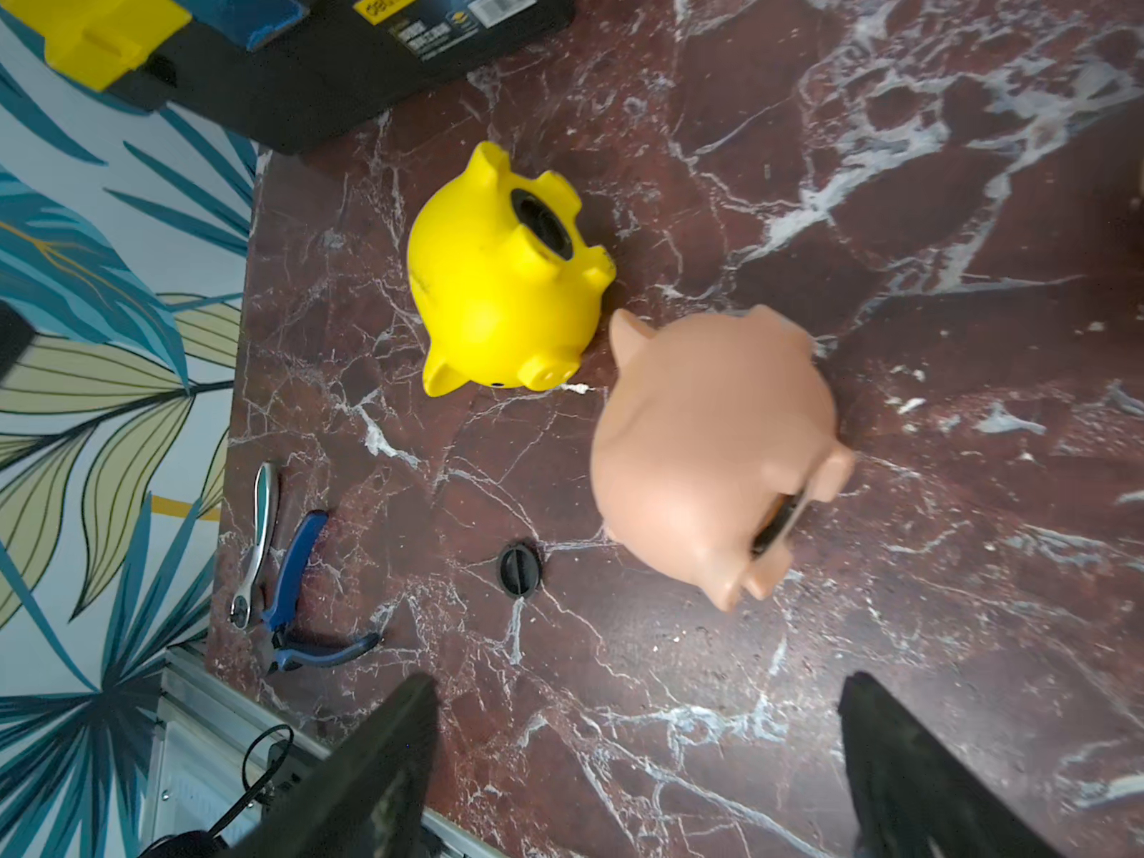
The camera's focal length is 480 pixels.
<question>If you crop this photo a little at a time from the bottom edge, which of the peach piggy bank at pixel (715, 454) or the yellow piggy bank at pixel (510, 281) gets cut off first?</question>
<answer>The peach piggy bank</answer>
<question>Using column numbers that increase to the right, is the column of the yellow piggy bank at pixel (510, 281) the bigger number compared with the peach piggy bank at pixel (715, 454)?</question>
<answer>No</answer>
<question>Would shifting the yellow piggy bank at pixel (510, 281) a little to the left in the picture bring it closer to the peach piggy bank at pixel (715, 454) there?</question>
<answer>No</answer>
